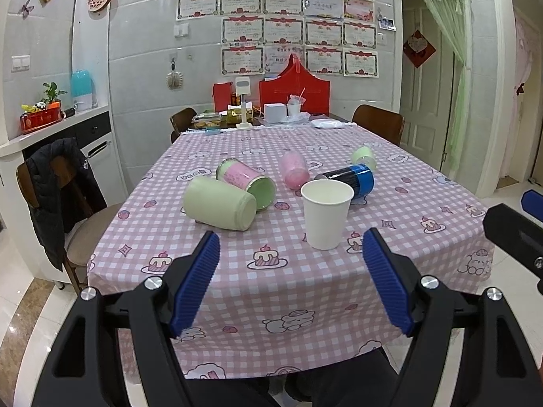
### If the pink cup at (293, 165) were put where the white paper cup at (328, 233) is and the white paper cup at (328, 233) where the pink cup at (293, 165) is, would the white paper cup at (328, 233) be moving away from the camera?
yes

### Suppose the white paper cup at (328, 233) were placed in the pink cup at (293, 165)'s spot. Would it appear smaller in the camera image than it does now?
yes

